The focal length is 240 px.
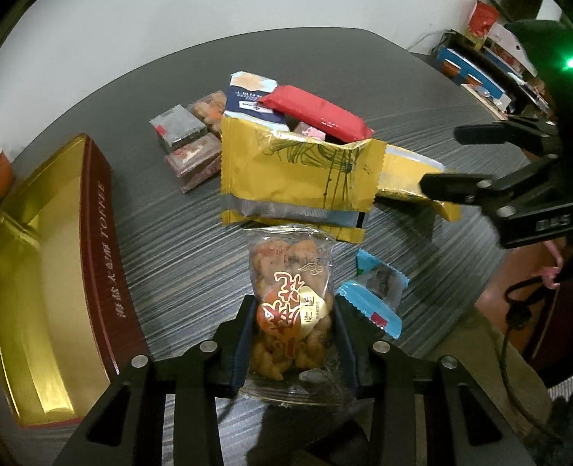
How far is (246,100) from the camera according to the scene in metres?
0.18

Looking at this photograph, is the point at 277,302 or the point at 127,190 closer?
the point at 277,302

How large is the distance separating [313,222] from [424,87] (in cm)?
35.8

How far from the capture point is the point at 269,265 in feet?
0.37

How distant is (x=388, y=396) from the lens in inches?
1.98

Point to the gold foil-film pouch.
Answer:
(296, 184)

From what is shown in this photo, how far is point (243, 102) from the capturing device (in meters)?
0.17

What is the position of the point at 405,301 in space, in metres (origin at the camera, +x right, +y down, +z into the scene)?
(0.083, 0.047, 0.144)

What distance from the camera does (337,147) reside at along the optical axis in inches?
4.89

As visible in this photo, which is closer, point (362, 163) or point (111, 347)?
point (111, 347)

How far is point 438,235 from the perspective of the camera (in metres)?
0.17

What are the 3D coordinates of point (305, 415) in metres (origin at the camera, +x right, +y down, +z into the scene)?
(0.010, 0.108, 0.109)

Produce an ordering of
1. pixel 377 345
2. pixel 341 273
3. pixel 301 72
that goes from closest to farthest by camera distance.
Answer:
pixel 377 345 → pixel 341 273 → pixel 301 72

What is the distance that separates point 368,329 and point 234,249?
0.10 metres

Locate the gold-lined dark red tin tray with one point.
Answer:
(44, 271)

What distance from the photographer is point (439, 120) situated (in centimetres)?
25.0

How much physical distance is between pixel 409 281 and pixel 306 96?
0.598ft

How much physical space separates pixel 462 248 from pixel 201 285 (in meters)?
0.21

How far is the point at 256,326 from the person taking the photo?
0.10 m
